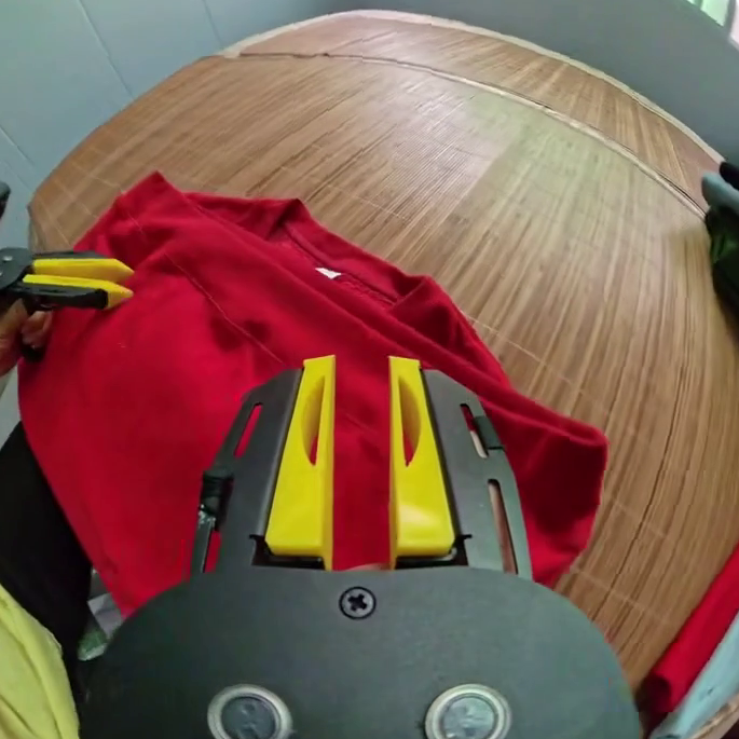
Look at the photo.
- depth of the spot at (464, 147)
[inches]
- Roughly 13.9 inches.
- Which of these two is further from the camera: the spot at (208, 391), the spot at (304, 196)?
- I'd go with the spot at (304, 196).
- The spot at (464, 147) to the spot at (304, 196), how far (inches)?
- The distance is about 9.5 inches.
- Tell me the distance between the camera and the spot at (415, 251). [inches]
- The camera is 11.5 inches from the spot at (415, 251).
